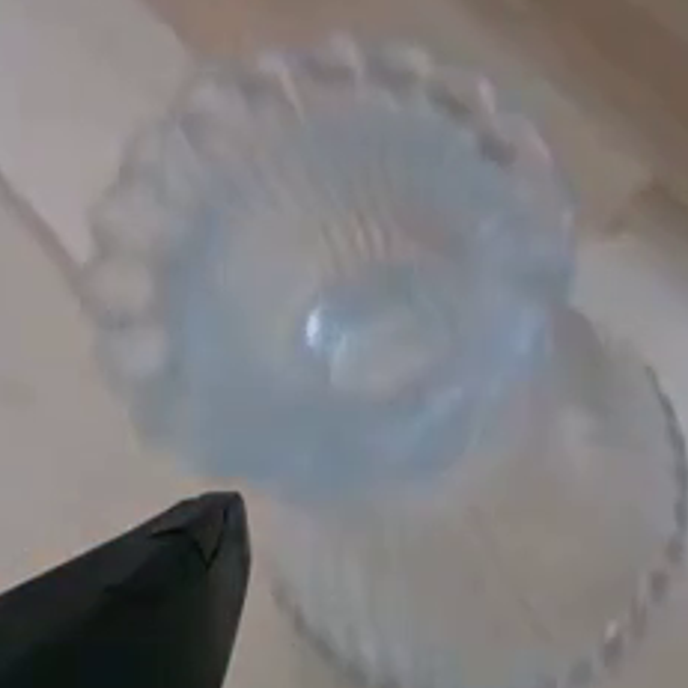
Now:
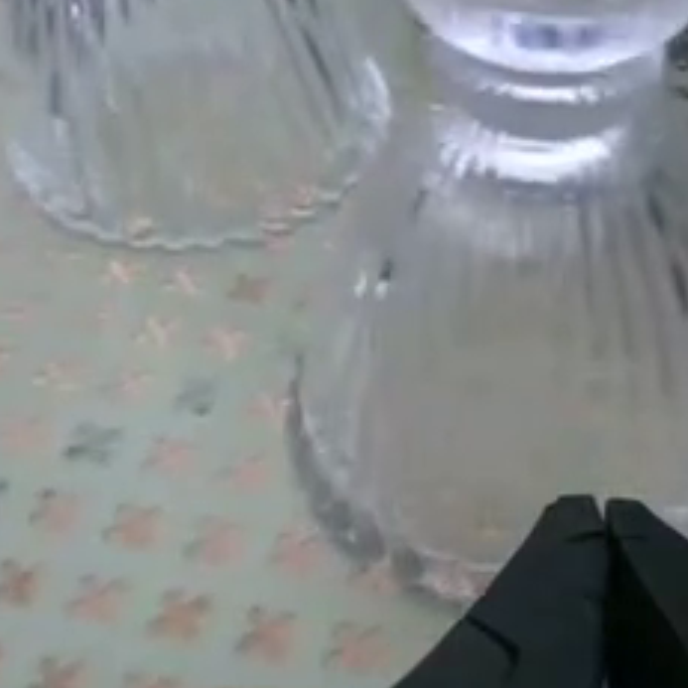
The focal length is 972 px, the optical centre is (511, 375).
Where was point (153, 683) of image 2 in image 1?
out of view
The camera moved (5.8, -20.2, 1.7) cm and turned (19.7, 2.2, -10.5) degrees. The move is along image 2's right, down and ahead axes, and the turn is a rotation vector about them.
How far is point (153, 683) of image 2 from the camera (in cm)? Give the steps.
Same point in image 1: out of view, so can't triangulate
Estimated depth ≈ 12.0 cm
